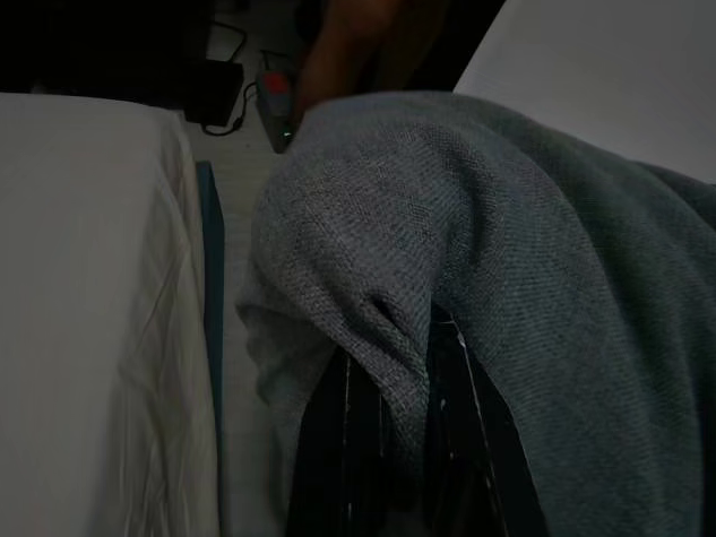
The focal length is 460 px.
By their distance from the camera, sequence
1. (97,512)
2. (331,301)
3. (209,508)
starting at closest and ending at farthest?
(331,301), (97,512), (209,508)

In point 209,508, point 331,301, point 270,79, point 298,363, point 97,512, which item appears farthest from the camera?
point 270,79

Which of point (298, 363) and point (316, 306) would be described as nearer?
point (316, 306)

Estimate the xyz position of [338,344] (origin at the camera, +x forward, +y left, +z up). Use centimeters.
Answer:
(8.3, 0.3, -1.3)

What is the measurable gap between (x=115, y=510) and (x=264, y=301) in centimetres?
36.2

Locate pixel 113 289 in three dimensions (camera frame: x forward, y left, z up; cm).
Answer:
(44.9, 23.2, -2.0)

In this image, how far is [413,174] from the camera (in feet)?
0.32

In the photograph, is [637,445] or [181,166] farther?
[181,166]

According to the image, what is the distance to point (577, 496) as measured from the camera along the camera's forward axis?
3.57 inches

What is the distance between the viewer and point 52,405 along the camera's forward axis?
14.71 inches

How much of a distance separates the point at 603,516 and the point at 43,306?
0.47 meters

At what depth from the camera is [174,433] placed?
49.5 centimetres

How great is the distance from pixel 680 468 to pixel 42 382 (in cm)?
43.4

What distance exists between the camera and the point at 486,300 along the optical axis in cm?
9.8

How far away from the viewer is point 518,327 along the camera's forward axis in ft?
0.32

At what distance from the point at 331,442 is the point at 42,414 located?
0.40 meters

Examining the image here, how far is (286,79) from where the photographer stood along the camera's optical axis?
109.9cm

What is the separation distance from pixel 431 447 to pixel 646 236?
0.282 feet

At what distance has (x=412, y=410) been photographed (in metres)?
0.07

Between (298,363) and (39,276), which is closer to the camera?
(298,363)

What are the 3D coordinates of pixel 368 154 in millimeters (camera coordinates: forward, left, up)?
(99, -2, 24)

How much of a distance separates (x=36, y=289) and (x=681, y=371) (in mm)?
494

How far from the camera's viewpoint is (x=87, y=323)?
16.58 inches
